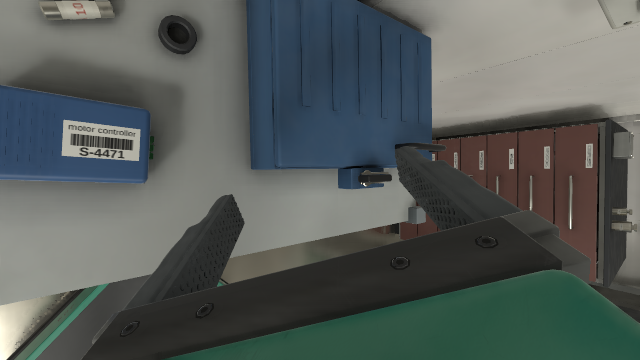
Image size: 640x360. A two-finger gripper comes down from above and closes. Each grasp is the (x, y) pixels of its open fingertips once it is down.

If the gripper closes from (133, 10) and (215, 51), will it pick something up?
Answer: Yes

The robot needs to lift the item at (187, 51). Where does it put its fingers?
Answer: [[147, 19], [203, 54]]

